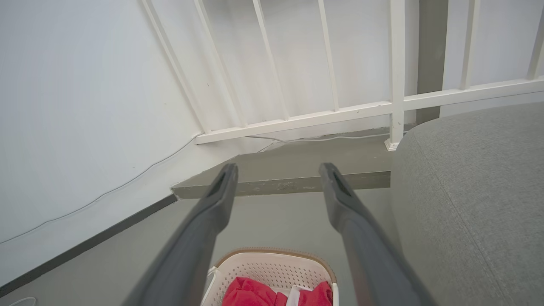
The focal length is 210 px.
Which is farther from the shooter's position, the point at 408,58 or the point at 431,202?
the point at 408,58

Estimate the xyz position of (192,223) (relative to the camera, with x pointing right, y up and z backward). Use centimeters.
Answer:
(-2.8, -2.6, -7.3)

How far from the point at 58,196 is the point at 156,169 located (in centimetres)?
36.9

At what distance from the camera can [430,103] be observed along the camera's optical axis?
67.8 cm

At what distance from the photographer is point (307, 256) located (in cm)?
45.3

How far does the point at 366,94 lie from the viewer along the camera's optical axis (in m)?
0.929

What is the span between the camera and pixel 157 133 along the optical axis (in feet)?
2.963

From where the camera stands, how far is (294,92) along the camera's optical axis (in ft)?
3.318

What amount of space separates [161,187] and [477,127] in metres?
1.106

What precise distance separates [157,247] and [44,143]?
1.831 ft

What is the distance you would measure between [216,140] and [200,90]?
234mm

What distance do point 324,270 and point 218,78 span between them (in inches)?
34.21

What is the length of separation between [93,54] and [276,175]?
2.655ft

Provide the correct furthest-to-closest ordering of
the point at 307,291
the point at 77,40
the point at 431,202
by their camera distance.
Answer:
the point at 77,40 > the point at 307,291 > the point at 431,202

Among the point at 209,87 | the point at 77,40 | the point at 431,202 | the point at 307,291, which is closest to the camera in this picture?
the point at 431,202

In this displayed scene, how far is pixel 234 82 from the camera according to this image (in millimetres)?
1005

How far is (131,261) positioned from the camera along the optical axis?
76.4 centimetres

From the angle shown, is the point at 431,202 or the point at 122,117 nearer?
the point at 431,202

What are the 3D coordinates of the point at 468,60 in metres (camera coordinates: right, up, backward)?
(0.590, 0.272, -0.596)

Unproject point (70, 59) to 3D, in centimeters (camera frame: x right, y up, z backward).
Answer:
(-70.1, 32.0, -68.6)

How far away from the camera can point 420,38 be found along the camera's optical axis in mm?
787

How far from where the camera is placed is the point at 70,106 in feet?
2.373

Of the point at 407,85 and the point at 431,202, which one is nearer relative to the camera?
the point at 431,202
